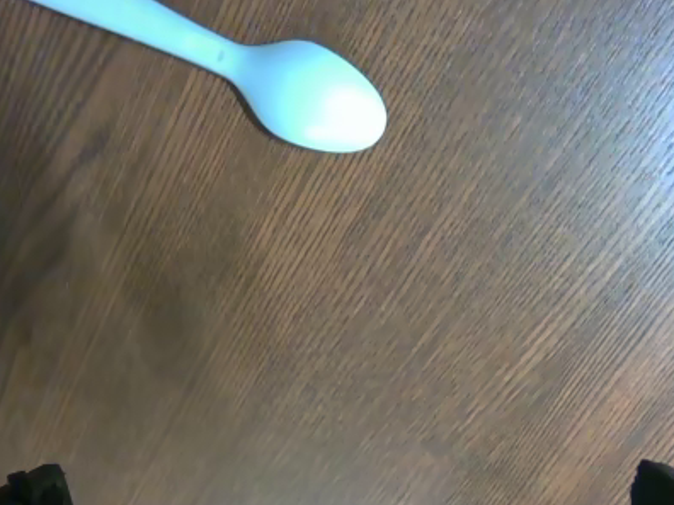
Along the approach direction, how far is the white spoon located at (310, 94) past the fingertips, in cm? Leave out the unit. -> 12.9
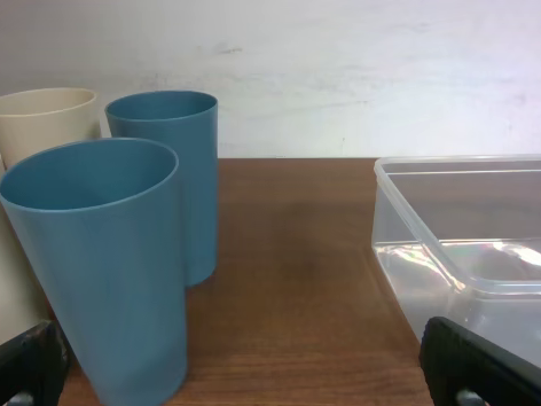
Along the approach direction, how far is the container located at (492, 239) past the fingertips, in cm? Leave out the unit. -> 28.6
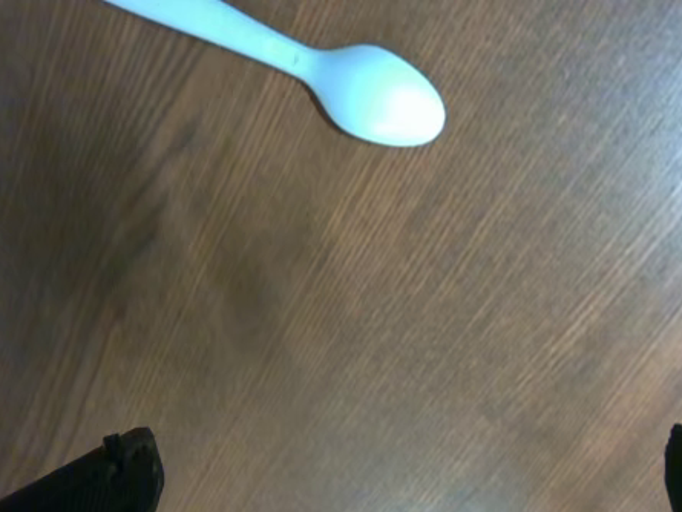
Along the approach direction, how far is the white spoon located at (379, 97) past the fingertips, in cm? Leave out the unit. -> 12.9
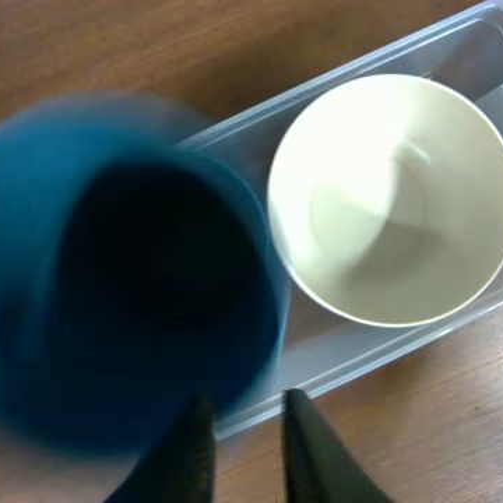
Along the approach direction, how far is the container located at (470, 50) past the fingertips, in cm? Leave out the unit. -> 27.3
